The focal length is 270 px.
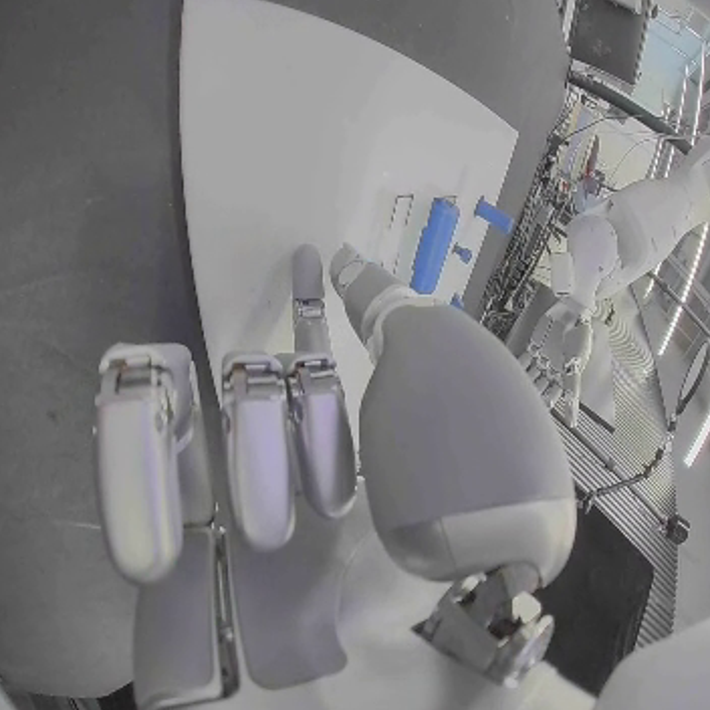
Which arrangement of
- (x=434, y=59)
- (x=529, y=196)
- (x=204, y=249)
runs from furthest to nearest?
(x=529, y=196) → (x=434, y=59) → (x=204, y=249)

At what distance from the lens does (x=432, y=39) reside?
116mm

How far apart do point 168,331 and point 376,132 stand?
0.13 metres

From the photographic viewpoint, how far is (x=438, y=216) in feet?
0.59

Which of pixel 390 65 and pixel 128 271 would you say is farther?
pixel 390 65

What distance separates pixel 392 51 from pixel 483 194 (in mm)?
211

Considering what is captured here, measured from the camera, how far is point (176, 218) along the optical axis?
0.09 meters

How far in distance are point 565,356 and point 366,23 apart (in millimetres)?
414

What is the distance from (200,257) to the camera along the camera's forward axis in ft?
0.32

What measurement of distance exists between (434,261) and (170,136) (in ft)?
0.59

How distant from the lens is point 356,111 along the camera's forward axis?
0.367 feet

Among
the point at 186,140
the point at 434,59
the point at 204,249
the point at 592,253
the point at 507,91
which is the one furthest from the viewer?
the point at 592,253

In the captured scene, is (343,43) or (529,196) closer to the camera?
(343,43)

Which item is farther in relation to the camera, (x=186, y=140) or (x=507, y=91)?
(x=507, y=91)

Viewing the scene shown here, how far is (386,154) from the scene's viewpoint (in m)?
0.14

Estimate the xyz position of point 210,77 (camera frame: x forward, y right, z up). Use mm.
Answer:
(65, -50, 73)

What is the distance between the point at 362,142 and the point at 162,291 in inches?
4.44

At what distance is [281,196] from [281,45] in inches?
2.06

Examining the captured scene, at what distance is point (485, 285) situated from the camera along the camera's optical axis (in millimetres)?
554

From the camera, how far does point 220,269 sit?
108 millimetres

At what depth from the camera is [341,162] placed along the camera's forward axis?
4.84 inches

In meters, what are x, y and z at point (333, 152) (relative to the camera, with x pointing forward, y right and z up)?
(0.117, -0.011, 0.078)

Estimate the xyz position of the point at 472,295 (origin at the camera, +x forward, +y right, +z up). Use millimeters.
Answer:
(492, 229, 90)
